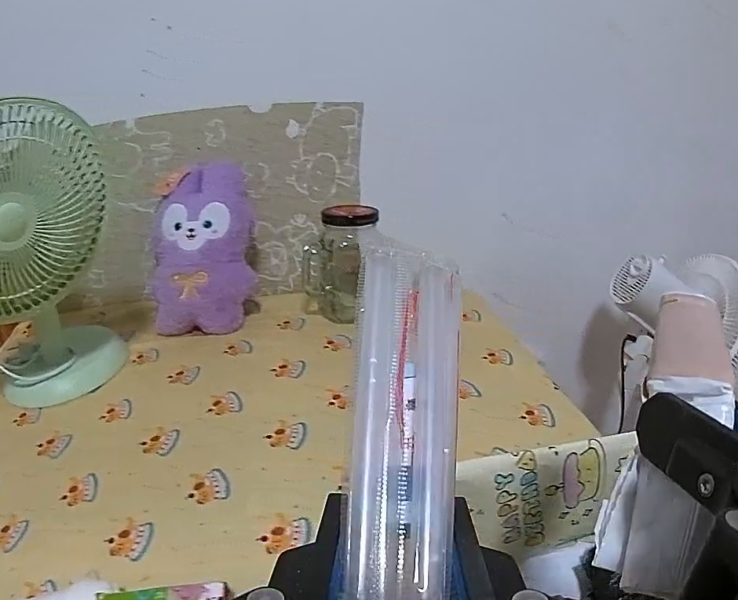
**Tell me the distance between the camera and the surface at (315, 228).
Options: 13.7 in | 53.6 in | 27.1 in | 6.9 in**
27.1 in

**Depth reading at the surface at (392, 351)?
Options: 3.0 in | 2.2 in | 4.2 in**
4.2 in

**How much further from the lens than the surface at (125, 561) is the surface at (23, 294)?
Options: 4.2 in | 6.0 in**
4.2 in

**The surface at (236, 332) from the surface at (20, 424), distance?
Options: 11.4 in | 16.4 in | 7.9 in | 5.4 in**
11.4 in

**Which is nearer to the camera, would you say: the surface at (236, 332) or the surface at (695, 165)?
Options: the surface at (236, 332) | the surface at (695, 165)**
the surface at (236, 332)

